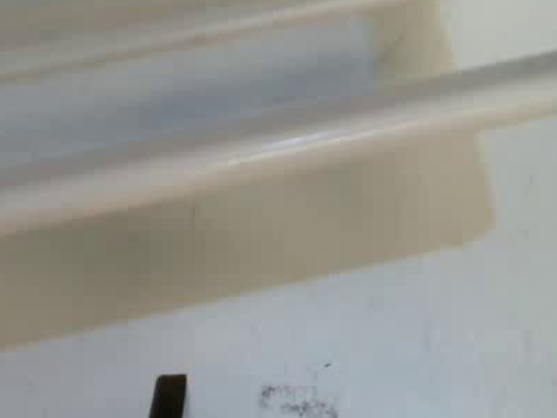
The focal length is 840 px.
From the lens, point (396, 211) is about 15 inches away.
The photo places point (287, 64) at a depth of 16 inches.
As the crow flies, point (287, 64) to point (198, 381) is 6 inches.
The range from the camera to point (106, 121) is 15 inches.
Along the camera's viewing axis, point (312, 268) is 15 inches out.
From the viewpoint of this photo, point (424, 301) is 15 inches away.
